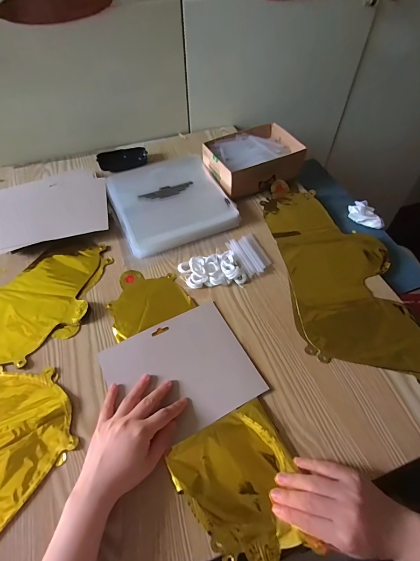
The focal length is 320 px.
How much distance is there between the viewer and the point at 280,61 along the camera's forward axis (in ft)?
2.66

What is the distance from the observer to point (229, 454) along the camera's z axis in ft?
1.29

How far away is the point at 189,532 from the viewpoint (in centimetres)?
34.9

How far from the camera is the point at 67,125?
763mm

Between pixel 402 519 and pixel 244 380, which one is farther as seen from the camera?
pixel 244 380

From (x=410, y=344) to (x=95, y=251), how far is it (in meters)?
0.55

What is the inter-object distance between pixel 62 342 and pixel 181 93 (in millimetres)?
641

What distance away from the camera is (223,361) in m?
0.47

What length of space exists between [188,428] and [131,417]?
7.5 cm

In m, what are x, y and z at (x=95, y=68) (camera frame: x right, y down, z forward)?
(-0.255, -0.470, 0.710)

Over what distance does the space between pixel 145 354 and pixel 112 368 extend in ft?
0.16

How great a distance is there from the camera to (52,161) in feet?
2.50

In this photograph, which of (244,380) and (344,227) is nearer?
(244,380)

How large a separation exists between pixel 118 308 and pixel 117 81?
1.808 ft

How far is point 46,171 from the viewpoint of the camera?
73.7cm

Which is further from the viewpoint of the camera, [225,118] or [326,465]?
[225,118]

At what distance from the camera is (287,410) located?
426 mm

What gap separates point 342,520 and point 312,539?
0.04m

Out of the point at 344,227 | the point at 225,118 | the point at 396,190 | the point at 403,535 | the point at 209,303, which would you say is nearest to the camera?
the point at 403,535

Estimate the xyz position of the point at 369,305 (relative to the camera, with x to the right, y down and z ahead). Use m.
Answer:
(0.261, 0.040, 0.524)

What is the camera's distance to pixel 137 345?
1.576ft

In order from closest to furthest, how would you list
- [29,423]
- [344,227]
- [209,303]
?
[29,423] → [209,303] → [344,227]

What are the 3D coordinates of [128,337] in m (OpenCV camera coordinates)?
(-0.123, 0.087, 0.486)
